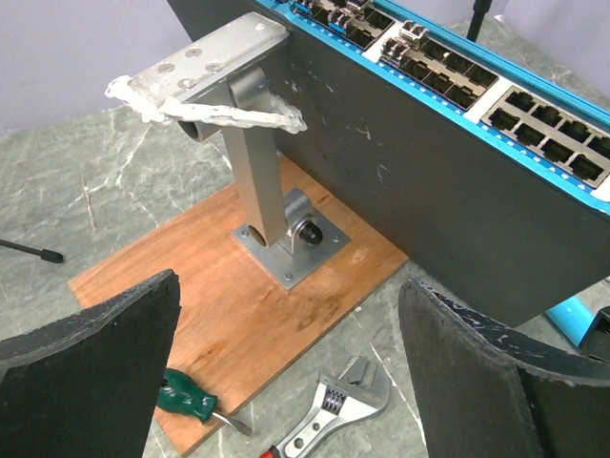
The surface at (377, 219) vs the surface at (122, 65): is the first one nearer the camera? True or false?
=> True.
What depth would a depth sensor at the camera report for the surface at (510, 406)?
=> About 0.068 m.
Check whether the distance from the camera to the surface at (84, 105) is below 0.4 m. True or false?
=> False.
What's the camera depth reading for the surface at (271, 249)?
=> About 0.464 m.
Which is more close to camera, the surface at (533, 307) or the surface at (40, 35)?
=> The surface at (533, 307).
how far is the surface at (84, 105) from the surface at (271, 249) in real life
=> About 0.381 m.
